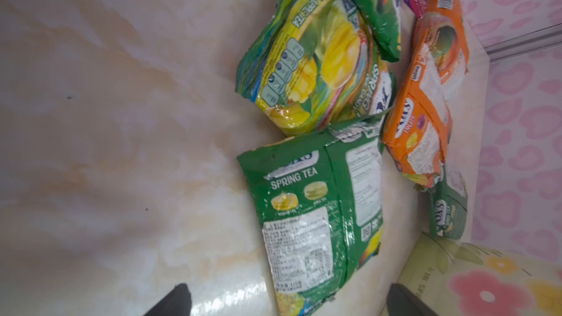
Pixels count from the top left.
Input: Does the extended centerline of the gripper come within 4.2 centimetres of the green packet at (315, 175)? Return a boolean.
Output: true
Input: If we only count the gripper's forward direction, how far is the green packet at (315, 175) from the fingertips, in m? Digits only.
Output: 0.069
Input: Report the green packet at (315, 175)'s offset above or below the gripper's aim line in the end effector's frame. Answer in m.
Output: up 0.023
